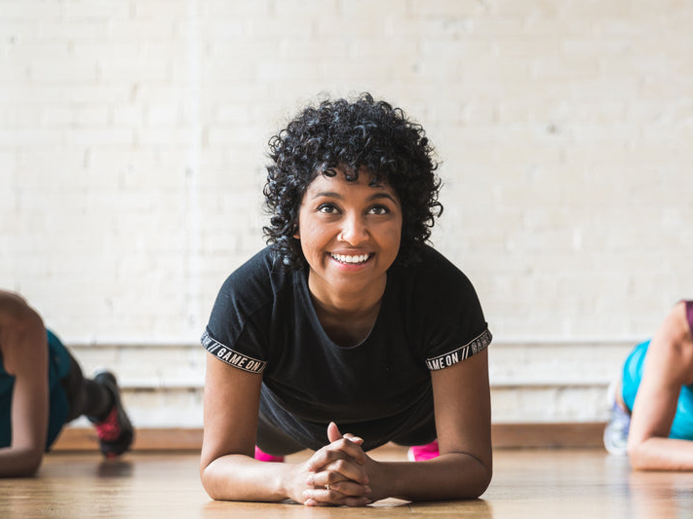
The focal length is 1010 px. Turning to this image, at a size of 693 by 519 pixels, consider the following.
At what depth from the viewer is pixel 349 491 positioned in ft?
5.52

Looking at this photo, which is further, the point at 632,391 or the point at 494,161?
the point at 494,161

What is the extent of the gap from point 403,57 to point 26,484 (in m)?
2.92

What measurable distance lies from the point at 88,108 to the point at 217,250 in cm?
93

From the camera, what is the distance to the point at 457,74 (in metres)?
4.79

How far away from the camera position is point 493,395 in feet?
15.6

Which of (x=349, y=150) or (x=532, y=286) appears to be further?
(x=532, y=286)

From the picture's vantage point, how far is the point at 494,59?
4.79 meters

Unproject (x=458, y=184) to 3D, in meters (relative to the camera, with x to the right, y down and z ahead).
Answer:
(0.53, -0.36, 4.79)

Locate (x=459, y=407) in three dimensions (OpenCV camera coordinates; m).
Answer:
(0.21, 0.28, 1.88)

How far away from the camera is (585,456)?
3.96m

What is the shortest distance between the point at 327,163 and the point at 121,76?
330cm

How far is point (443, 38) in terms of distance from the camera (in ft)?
15.7

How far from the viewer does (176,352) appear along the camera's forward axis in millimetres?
4809

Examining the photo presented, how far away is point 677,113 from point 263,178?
1.99 metres

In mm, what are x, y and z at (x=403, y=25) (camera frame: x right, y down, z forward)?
(270, -1115, 4801)

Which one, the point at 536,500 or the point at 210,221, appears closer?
the point at 536,500

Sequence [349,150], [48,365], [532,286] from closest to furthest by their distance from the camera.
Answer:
[349,150] → [48,365] → [532,286]

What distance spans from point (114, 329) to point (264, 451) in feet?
7.73

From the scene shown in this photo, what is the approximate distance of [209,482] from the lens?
1907 mm

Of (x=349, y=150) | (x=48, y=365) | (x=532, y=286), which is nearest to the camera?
(x=349, y=150)

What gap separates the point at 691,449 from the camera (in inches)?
106

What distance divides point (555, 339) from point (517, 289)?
0.29 metres
